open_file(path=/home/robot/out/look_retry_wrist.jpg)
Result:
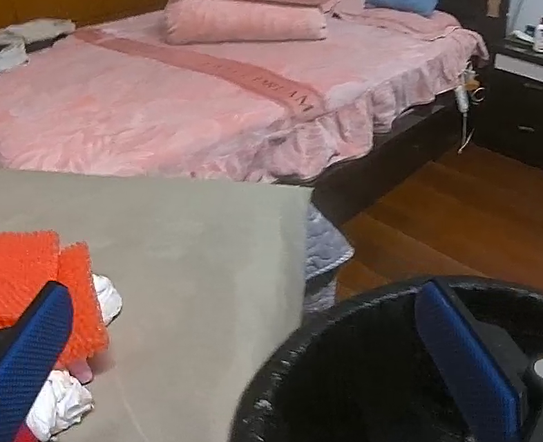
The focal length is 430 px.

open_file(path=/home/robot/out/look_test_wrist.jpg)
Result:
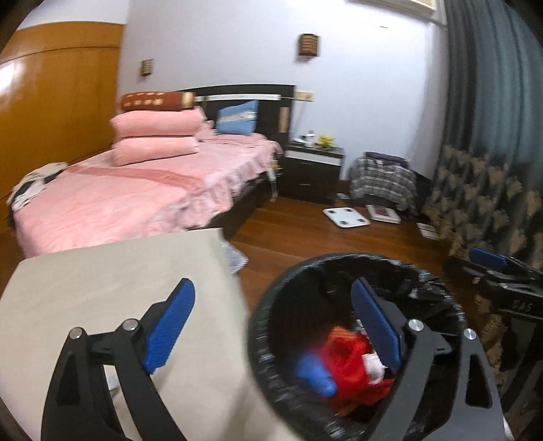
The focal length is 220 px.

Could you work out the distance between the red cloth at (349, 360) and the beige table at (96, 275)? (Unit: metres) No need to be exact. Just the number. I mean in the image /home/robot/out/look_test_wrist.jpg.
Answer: 0.46
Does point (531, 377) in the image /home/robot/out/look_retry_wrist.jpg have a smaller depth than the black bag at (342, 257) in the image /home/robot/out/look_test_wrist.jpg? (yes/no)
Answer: yes
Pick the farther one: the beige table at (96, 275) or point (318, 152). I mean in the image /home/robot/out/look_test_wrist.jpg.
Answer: point (318, 152)
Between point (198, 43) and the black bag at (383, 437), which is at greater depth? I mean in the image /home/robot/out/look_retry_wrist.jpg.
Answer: point (198, 43)
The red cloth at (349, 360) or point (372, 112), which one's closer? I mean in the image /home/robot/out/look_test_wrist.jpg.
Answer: red cloth at (349, 360)
